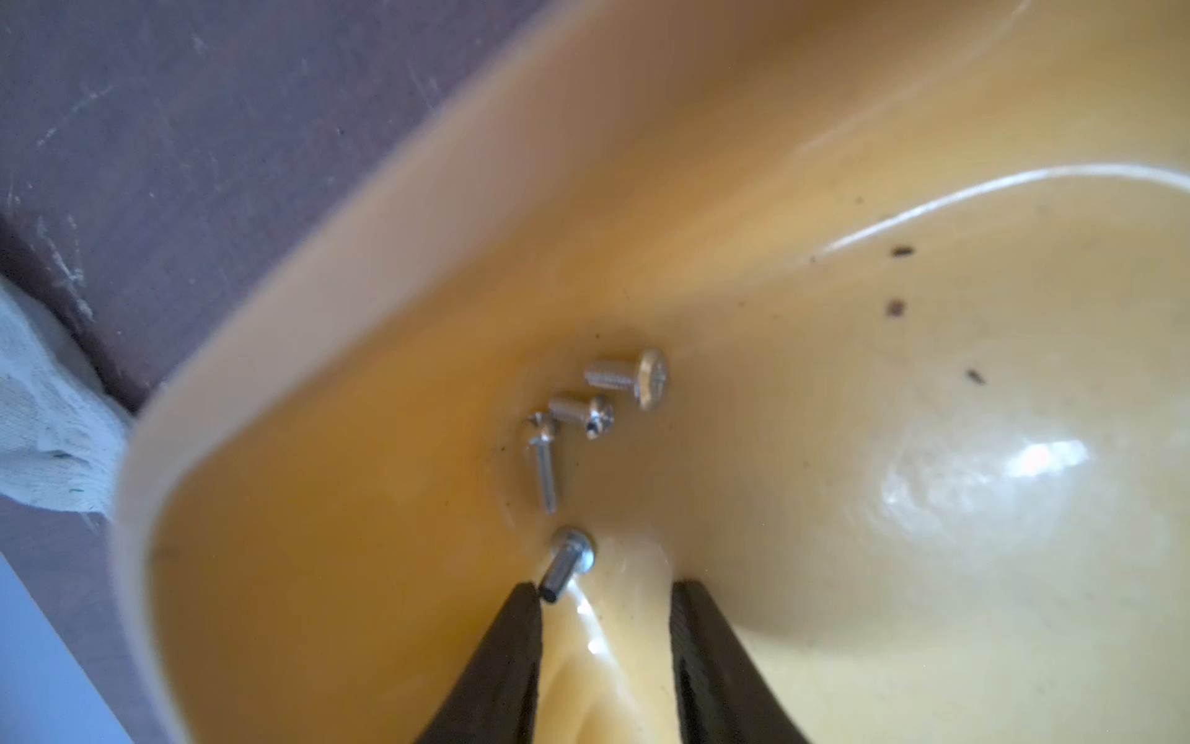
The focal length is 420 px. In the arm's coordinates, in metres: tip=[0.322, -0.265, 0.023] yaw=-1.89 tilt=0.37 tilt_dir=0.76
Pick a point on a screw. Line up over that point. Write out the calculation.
Screw: pixel (572, 562)
Spot straight below the gripper: (608, 581)
Offset right in the image: about -0.007 m
Offset up in the image: about 0.006 m
Image right, in the arm's axes = (cos(yaw), sin(yaw)) = (cos(-1.89), sin(-1.89)) = (-0.314, -0.949)
Image up, in the arm's axes = (-sin(yaw), cos(yaw)) = (0.949, -0.314)
Move = offset right * image right + offset up * image up = -0.007 * (-0.314, -0.949) + 0.006 * (0.949, -0.314) = (0.008, 0.005) m
Target = tip + move = (0.322, -0.265) + (0.008, 0.005) = (0.330, -0.260) m
Length of the move = sqrt(0.008^2 + 0.005^2) = 0.009 m
Lined up before the move (within 0.02 m)? 0.009 < 0.02, so yes
